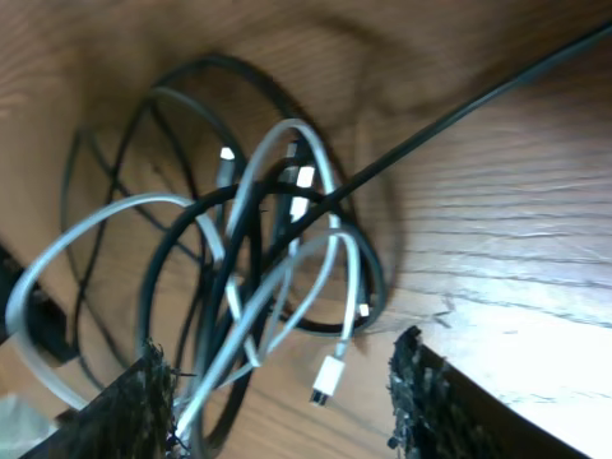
Query: How far apart are the surface at x=272, y=160 and the surface at x=588, y=427 in real space, point to point?
Result: It comes to 17.1cm.
Query: For the log: distance between the surface at x=537, y=277 and the surface at x=222, y=165?
Result: About 16.1cm apart.
Query: Estimate the camera's range to the surface at x=222, y=165.
Result: Around 23.3cm.
Query: how far between the surface at x=51, y=124 and the surface at x=597, y=148
Result: They're about 39.9cm apart.
Query: how far away is the surface at x=537, y=277 from the camera in this shot
Result: Maybe 15.7cm.
Query: What's the distance from my viewpoint to the surface at x=309, y=297?
Result: Around 22.2cm.
Query: Guess how far the surface at x=272, y=160 is from the lens.
Result: Estimated at 21.4cm.
Query: Could you check which is nearer to the camera, the surface at x=597, y=148 or the surface at x=588, y=427?
Result: The surface at x=597, y=148 is nearer the lens.
